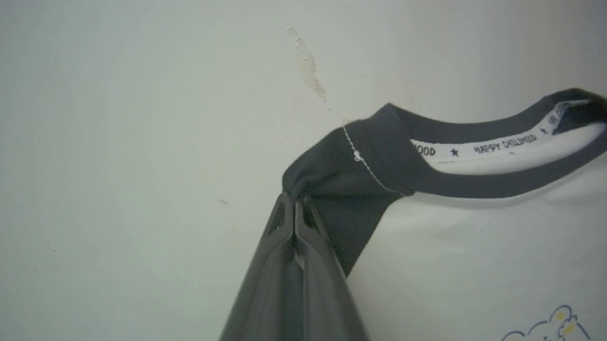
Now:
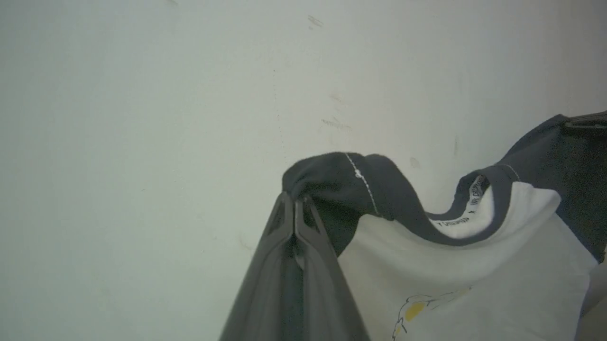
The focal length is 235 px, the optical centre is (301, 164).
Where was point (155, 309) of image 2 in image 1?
out of view
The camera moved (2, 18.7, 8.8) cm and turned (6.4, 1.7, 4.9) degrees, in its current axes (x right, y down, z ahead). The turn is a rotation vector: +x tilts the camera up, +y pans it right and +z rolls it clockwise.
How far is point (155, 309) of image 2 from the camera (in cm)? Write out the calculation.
Same point in image 1: out of view, so can't triangulate
Depth ≈ 19.5 cm
